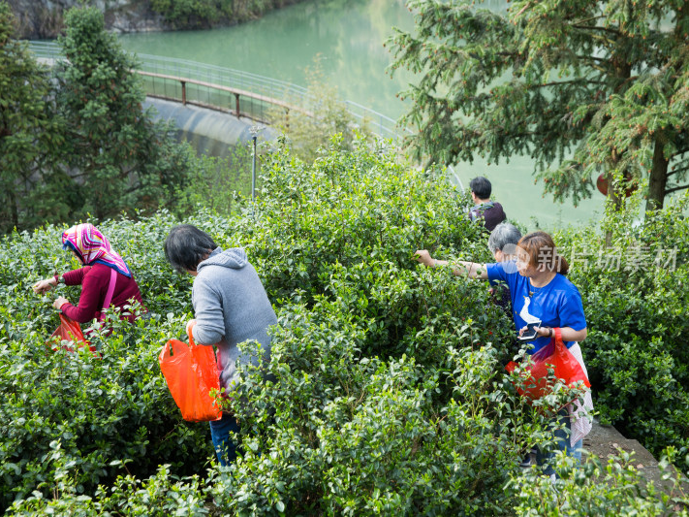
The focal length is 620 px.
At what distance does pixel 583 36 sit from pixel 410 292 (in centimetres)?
639

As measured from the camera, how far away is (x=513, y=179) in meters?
19.9

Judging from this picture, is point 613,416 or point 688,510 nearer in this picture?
point 688,510

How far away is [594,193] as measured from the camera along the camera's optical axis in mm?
18858

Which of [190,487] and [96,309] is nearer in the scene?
[190,487]

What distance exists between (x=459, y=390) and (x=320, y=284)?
1.66 m

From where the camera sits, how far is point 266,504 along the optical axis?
2.56 meters

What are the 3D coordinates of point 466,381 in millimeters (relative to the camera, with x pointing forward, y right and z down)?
(2908, 570, 575)

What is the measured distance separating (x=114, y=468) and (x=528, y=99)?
291 inches

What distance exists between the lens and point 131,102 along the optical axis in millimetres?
13074

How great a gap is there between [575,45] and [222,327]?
7403 millimetres

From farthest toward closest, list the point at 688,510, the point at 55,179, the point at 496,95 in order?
the point at 55,179, the point at 496,95, the point at 688,510

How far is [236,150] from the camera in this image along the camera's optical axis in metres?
15.8

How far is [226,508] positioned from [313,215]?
2.29 metres

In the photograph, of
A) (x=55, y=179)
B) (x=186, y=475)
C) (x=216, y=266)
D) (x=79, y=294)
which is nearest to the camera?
(x=216, y=266)

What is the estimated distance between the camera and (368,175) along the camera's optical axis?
5339mm

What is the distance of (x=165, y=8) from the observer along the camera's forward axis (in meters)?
34.3

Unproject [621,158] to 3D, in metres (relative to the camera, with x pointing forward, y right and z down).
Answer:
(7.46, 3.30, -1.19)

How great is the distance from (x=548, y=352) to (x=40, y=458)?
2.68 meters

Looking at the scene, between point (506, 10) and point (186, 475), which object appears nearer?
point (186, 475)

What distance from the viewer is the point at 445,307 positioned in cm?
379

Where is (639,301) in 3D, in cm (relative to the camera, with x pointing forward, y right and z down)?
(496, 233, 34)

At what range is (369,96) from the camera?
24.2 m
